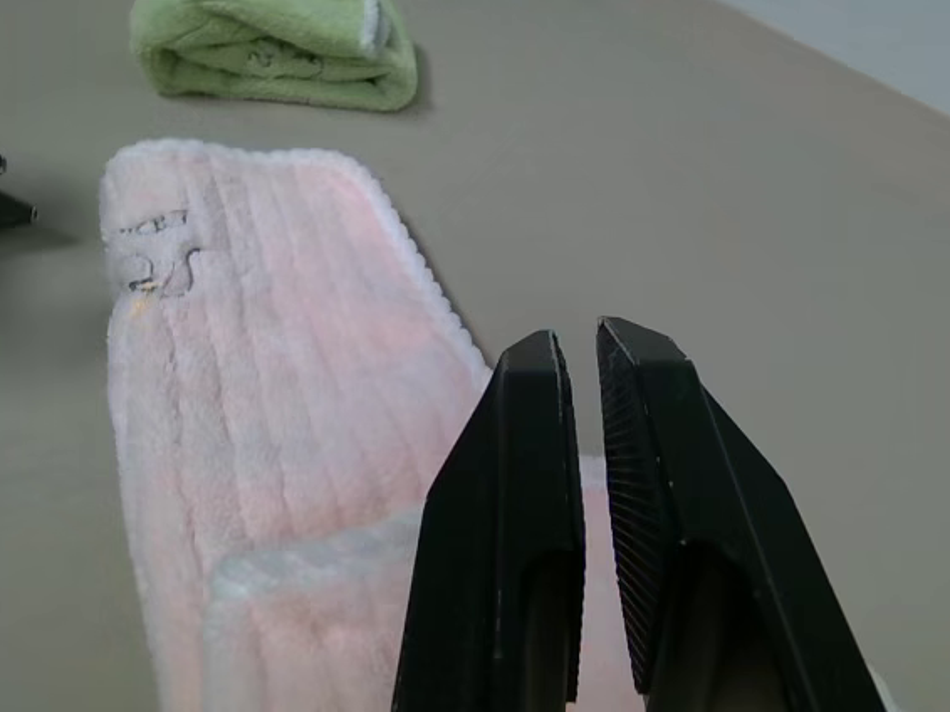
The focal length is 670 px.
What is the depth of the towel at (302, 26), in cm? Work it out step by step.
Real size ≈ 15.9 cm
Edges: (132, 14), (405, 34)
Apparent size = √((405 - 132)² + (34 - 14)²) = 274 px
Depth = focal length × real size / apparent size = 670 × 15.9 / 274 = 38.9 cm
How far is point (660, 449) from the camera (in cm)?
6.7
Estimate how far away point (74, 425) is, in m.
0.21
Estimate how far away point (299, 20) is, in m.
0.37
